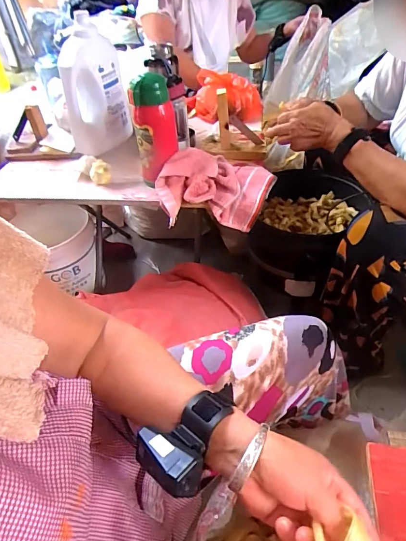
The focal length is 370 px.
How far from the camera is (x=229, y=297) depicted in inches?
34.23

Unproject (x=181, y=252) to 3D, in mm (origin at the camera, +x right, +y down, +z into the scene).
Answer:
(-82, -67, 1395)

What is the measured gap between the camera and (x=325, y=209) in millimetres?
972

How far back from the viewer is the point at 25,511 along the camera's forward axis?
0.207 m

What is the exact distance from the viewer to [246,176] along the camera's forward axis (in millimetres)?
747

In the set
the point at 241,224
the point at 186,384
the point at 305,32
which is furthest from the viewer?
the point at 305,32

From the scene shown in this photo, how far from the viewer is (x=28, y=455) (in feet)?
0.766

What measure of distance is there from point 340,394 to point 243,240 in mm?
634

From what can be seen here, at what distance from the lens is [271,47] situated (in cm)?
135.1

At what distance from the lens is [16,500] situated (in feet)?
0.676

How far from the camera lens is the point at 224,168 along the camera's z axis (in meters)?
0.748

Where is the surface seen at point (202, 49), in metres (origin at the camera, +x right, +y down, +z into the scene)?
(-0.003, -0.756, 1.261)

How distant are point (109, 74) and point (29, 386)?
775mm

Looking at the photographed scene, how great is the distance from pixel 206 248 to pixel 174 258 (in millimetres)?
131

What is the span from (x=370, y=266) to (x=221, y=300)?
333mm

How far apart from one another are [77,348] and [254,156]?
2.010 ft

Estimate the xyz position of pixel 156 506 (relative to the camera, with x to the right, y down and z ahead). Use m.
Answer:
(-0.045, 0.232, 0.358)

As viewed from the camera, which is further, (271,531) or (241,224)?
(241,224)

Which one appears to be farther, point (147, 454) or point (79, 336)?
point (79, 336)

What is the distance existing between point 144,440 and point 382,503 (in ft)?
0.780

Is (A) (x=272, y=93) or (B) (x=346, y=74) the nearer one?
(A) (x=272, y=93)

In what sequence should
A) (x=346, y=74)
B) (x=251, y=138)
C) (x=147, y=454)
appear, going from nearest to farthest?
(x=147, y=454) → (x=251, y=138) → (x=346, y=74)

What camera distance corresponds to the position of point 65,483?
0.238 metres
